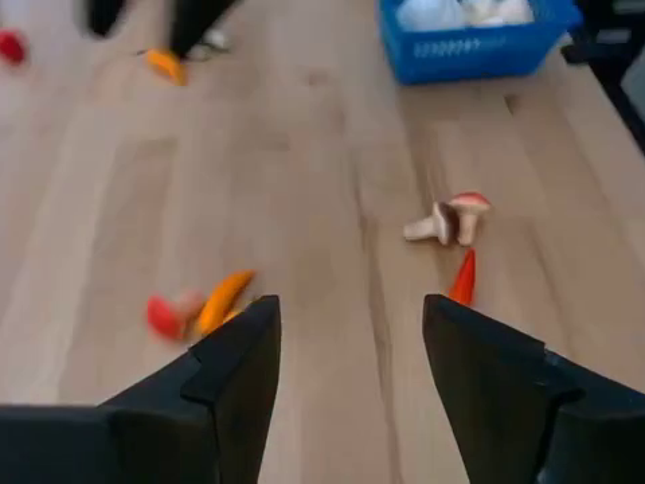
Input: Suppose a haze effect is added that grows stronger toward the top of the picture; which of the mushroom near (468,202) or the red pepper near (465,280) looks hazier? Return JSON.
Output: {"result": "the mushroom"}
Input: Splitting the image down the middle, would the right piece hold more or less of the mushroom near (468,202) than the left piece? Return JSON.
Output: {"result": "more"}
Input: Is the red pepper near (465,280) most distant from the right or left edge of the photo? Return JSON.
Output: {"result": "left"}
